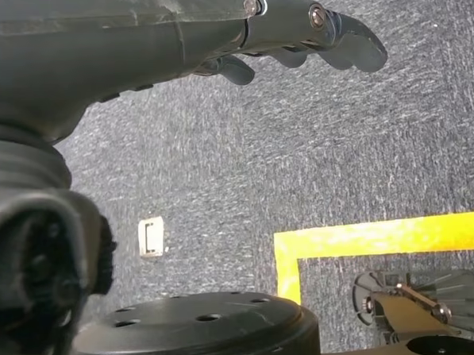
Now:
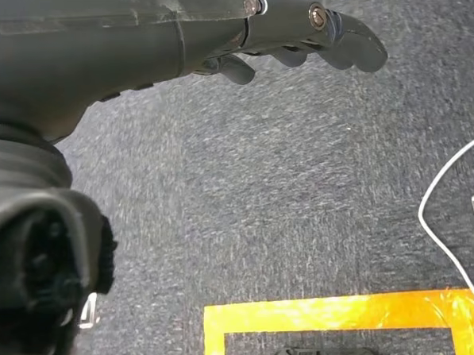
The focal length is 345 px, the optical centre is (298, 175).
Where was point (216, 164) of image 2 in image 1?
[275, 84]
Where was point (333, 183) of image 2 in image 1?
[417, 91]
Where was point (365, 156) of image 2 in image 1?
[458, 56]
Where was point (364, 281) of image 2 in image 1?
[460, 198]
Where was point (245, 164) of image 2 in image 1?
[309, 81]
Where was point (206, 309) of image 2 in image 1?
[275, 235]
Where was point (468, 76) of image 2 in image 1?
out of view
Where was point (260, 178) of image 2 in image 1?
[327, 94]
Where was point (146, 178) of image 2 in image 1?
[200, 107]
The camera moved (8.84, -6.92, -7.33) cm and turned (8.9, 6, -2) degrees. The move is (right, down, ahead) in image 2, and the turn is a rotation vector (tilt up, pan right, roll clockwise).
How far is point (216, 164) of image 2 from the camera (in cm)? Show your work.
Match in image 1: (275, 84)
Lens distortion: small
Without the rotation = (275, 84) rotated by (-8.9, -6, 2) degrees = (242, 137)
Shift in y = 137 - 164 = -27 px
Pixels from centre = 137 - 175 = -38 px
Depth = (focal length · move down - pixels from centre · move ahead) / shift = (345 · (-6.92) - (-38) · (-7.33)) / (-27) = (-2387.4 - 278.54) / (-27) = -2665.94 / (-27) = 98.7 cm
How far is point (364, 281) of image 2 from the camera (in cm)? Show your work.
Match in image 1: (460, 198)
Lens distortion: small
Without the rotation = (460, 198) rotated by (-8.9, -6, 2) degrees = (419, 256)
Shift in x = 419 - 364 = 55 px
Pixels from centre = 419 - 298 = 121 px
Depth = (focal length · move right - pixels from centre · move ahead) / shift = (345 · 8.84 - 121 · (-7.33)) / 55 = (3049.8 - (-886.93)) / 55 = 3936.73 / 55 = 71.6 cm
